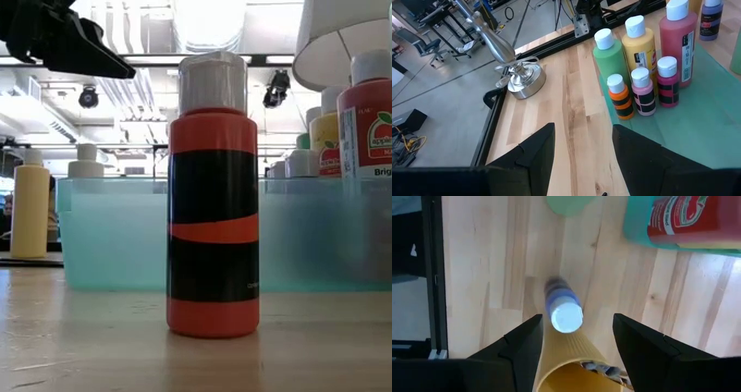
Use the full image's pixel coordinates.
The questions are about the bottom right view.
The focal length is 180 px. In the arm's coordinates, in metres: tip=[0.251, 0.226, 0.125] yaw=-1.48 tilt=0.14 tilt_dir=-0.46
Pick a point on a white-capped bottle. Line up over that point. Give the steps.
White-capped bottle: at (565, 315)
Going straight down, the gripper lands at: (575, 303)
Error right in the picture ≈ -0.008 m
Error up in the picture ≈ -0.008 m
Picture right, in the arm's axes = (cos(yaw), sin(yaw)) = (cos(-1.48), sin(-1.48)) = (0.091, -0.996)
Picture up, in the arm's axes = (-sin(yaw), cos(yaw)) = (0.996, 0.091)
Move = error right × picture right + error up × picture up = -0.008 × (0.091, -0.996) + (-0.008) × (0.996, 0.091) = (-0.009, 0.007) m
New position = tip + move = (0.251, 0.226) + (-0.009, 0.007) = (0.242, 0.233) m
Length of the move = √((-0.009)² + 0.007²) = 0.011 m
Lined up already (within 0.02 m)? 0.011 < 0.02, so yes
